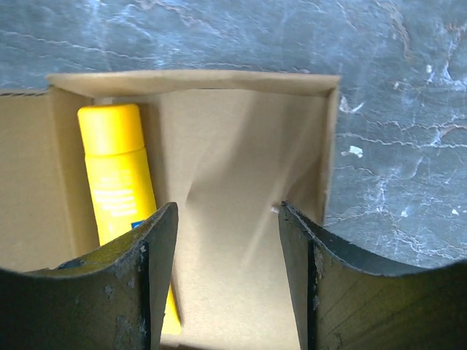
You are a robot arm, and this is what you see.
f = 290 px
Distance from the fingertips to the box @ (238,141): 39 millimetres.
